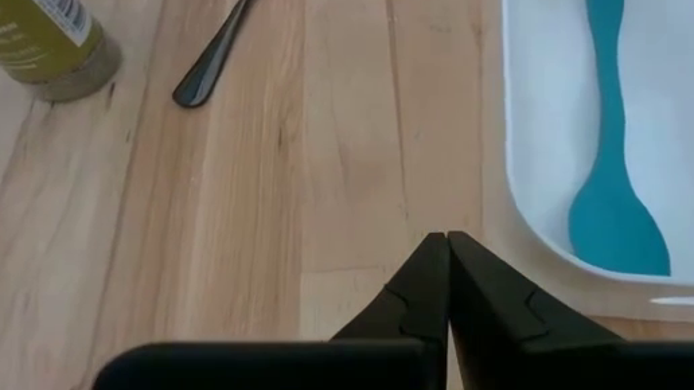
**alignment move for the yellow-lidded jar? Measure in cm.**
Roughly 16.5 centimeters to the left and 4.5 centimeters up.

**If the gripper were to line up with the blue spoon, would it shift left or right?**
I'd say right.

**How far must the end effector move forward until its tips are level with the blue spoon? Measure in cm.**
Roughly 5.6 centimeters.

